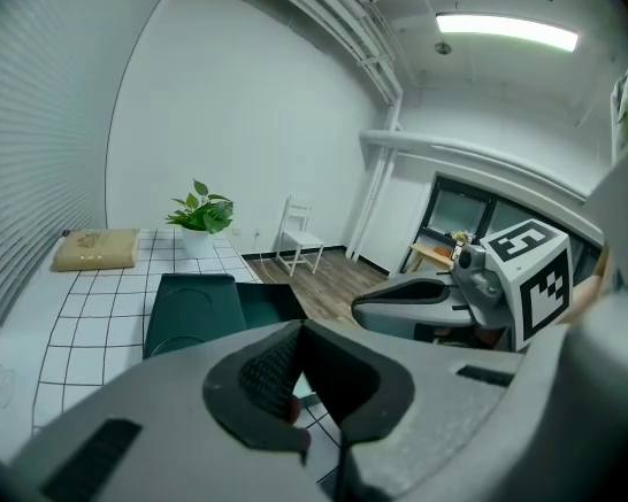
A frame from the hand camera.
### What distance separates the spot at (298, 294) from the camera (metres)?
1.753 m or so.

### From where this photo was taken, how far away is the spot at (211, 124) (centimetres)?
It's roughly 107.6 cm from the lens.

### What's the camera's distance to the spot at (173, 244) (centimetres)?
Roughly 47.1 cm from the viewpoint.

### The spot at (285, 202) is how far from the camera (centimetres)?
The camera is 199.9 cm from the spot at (285, 202).

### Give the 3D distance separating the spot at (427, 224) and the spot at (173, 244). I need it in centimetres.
Roughly 323.3 cm in a straight line.

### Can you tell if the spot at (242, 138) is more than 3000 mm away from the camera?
no

